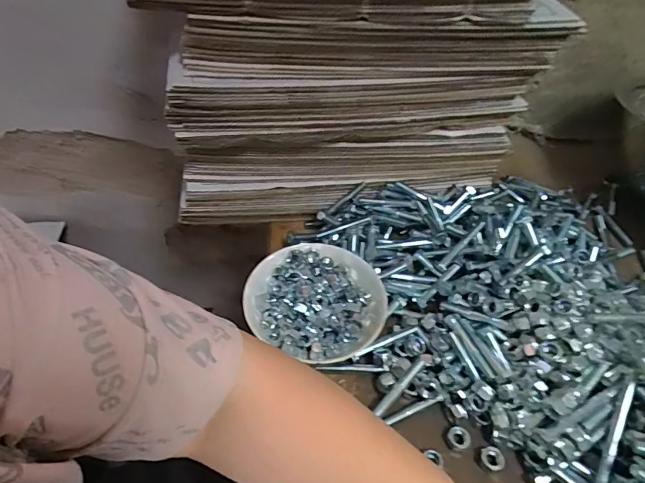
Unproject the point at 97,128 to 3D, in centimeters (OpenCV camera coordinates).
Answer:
(-37.4, -18.7, 71.8)

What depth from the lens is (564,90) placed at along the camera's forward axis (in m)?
0.73

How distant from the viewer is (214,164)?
0.50m

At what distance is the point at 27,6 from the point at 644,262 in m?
0.81

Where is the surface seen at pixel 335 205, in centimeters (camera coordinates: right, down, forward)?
(1.6, -4.4, 53.9)

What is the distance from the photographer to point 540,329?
40.5 cm

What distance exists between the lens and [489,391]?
388 mm

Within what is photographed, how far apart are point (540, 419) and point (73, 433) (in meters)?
0.35

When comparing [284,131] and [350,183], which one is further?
[350,183]

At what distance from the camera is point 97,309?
0.20m

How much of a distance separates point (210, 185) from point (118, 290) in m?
0.30

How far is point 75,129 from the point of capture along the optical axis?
2.351 feet

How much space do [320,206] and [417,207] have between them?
0.387 feet

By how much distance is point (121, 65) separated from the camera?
0.59 meters

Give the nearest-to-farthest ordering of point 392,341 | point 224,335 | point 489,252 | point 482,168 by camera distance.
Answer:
point 224,335, point 392,341, point 489,252, point 482,168

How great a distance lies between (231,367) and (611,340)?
359 mm

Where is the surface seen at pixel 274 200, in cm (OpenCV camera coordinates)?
(-5.8, -5.0, 52.4)

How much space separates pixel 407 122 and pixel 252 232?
51.2 cm

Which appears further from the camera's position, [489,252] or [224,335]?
[489,252]

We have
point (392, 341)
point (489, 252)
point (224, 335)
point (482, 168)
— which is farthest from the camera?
point (482, 168)

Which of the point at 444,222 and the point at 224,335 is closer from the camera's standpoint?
the point at 224,335

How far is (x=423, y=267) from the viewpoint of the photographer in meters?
0.51

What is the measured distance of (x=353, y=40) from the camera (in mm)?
430
